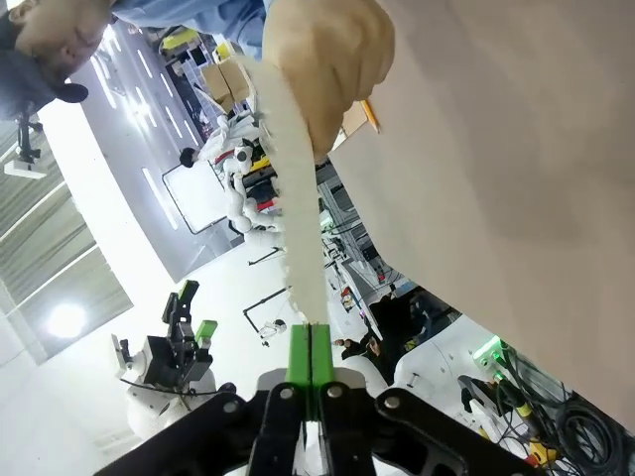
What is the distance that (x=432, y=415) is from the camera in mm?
87

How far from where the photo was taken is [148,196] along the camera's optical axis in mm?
3826

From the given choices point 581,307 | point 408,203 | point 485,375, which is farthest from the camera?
point 485,375

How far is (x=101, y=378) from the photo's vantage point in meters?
3.352

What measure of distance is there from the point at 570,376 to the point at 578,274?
0.461 ft

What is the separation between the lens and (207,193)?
4.085 m

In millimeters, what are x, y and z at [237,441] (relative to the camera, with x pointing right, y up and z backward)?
(-22, -54, -88)

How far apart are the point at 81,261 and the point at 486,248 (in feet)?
13.738

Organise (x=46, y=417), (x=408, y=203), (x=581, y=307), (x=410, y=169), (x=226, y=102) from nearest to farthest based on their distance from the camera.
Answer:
1. (x=581, y=307)
2. (x=410, y=169)
3. (x=408, y=203)
4. (x=226, y=102)
5. (x=46, y=417)

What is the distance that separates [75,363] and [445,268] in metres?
4.177

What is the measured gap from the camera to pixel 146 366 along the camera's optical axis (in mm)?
487

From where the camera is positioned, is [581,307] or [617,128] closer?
[617,128]

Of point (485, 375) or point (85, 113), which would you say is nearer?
point (485, 375)

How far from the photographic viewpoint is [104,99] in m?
3.492

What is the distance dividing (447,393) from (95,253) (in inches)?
152.77

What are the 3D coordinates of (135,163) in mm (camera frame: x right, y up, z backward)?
(-2110, 985, -3755)

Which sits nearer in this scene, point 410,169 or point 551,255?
point 551,255

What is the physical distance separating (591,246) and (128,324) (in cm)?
426.1

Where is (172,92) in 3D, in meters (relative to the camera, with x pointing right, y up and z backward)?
(-2.083, 2.232, -4.577)

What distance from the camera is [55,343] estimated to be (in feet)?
11.309

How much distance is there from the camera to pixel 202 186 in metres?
4.060

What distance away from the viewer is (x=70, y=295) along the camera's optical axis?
3.462m

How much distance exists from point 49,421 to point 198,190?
327.8cm
